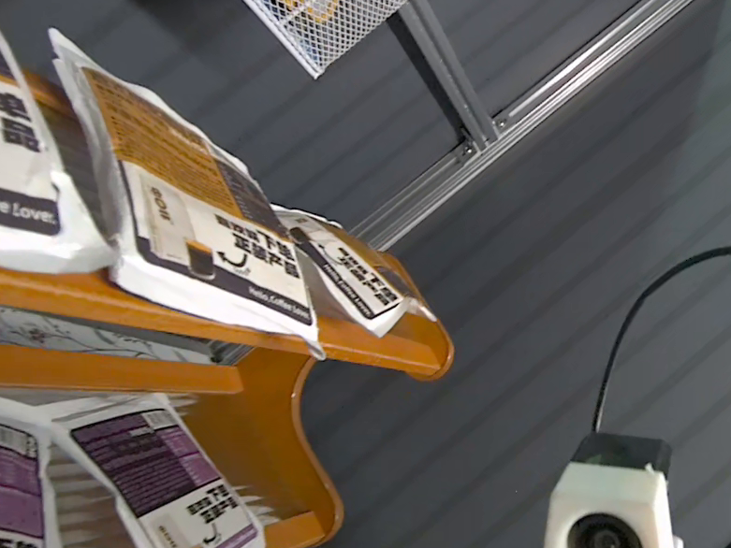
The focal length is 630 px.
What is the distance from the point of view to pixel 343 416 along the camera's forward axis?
34.47 inches

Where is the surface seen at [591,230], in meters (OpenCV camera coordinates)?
(0.294, -0.053, 0.782)

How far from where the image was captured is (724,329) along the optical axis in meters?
0.677

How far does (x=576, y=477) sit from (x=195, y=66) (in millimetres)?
549

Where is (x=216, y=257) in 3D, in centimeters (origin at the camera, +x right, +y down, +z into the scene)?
(-4.7, -0.5, 24.5)

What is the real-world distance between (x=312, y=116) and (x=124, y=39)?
0.632 ft

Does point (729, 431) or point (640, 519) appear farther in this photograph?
point (729, 431)

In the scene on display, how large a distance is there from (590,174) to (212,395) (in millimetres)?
535

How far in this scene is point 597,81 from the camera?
0.818 m

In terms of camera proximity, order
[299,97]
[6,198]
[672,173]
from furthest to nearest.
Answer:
[672,173] > [299,97] > [6,198]

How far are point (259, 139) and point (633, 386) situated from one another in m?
0.497

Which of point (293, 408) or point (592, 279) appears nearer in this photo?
point (293, 408)

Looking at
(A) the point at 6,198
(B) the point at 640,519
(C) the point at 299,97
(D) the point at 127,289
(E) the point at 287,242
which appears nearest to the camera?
(B) the point at 640,519

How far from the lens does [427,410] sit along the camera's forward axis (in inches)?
32.66

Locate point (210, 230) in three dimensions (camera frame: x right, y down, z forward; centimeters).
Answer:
(-5.0, -1.5, 24.9)

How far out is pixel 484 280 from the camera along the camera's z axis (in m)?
0.835

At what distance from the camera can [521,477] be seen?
755 millimetres

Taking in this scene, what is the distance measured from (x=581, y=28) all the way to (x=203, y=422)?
0.610m

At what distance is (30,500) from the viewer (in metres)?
0.325

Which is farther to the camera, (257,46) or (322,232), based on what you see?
(257,46)

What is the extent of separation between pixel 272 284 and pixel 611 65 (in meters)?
0.701

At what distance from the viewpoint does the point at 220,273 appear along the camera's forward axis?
241 mm

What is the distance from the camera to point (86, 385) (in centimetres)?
41.0
